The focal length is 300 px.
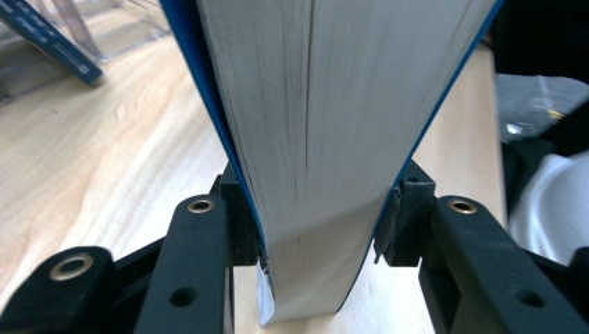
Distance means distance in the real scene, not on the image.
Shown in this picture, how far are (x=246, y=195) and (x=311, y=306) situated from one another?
7.9 cm

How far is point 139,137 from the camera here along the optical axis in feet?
0.710

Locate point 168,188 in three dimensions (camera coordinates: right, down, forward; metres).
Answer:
(-0.078, 0.014, 0.189)

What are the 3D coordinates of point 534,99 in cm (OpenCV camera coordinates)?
(113.0, -31.4, 139.6)

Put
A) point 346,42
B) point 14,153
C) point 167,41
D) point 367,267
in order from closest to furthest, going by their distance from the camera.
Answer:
1. point 346,42
2. point 367,267
3. point 14,153
4. point 167,41

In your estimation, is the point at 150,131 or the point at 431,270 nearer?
the point at 431,270

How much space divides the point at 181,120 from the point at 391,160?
196mm

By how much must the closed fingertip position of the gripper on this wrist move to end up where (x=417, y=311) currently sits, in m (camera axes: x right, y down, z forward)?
(0.050, 0.064, 0.034)

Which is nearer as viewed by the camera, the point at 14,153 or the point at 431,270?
the point at 431,270

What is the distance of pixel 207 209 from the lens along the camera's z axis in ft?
0.244

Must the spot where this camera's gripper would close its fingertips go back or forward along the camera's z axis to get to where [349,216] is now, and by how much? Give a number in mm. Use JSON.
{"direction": "back", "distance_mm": 31}

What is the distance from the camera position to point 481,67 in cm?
28.9

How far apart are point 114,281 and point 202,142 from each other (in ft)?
0.529

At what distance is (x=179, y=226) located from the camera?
0.068 metres

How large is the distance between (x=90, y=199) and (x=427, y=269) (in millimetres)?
190

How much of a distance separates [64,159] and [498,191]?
11.34 inches

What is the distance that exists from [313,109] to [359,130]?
11mm

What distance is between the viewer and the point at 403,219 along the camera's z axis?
0.268 ft

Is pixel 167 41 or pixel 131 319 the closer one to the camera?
pixel 131 319

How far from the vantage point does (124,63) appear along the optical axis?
0.276 m

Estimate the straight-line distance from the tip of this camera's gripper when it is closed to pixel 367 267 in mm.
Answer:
73

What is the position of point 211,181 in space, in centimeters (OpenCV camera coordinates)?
(-5.2, 1.0, 19.3)

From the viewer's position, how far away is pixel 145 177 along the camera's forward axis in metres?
0.194

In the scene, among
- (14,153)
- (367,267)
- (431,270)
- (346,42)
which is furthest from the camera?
(14,153)

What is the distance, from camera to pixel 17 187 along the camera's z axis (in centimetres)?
18.6

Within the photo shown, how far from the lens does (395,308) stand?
0.483 ft

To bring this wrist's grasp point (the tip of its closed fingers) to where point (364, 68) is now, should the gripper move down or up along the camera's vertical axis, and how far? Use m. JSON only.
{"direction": "up", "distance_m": 0.023}
